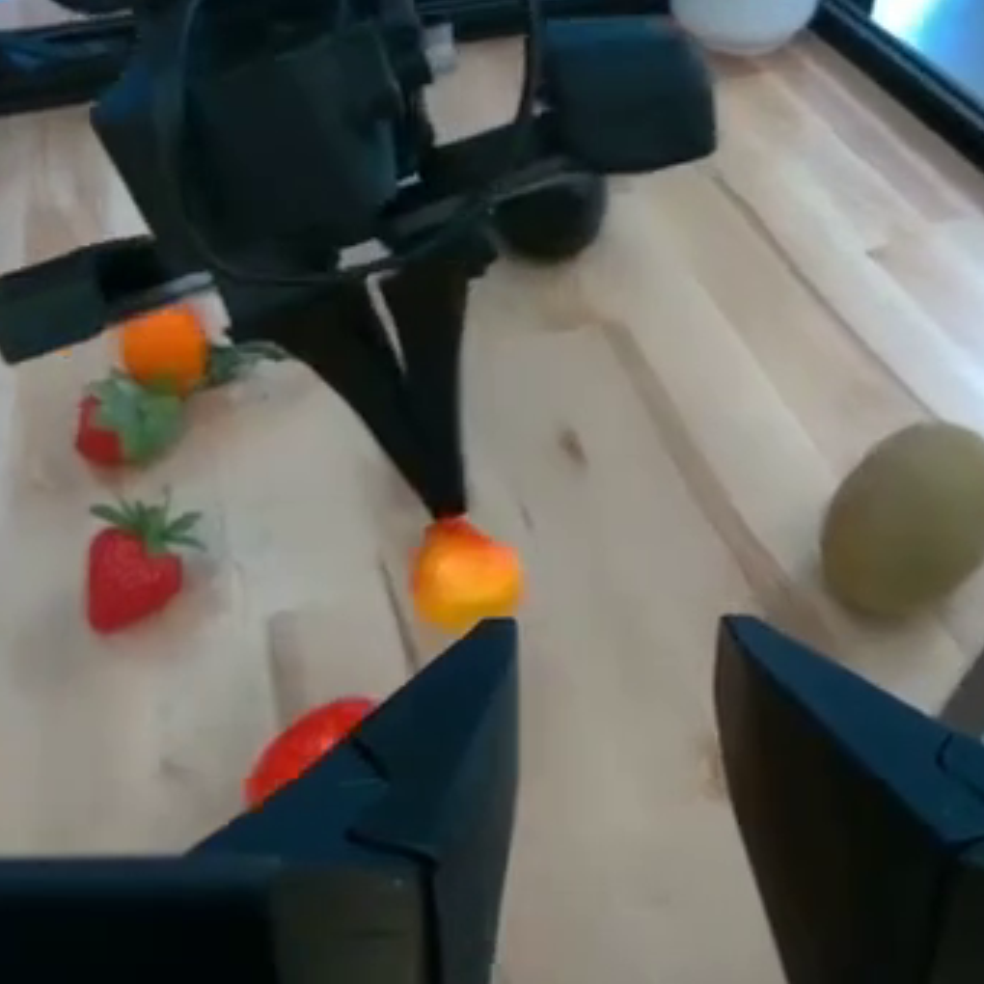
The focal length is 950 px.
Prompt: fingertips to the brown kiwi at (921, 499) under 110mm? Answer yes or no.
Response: no

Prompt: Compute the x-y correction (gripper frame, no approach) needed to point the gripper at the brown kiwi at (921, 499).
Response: right 107mm / down 47mm

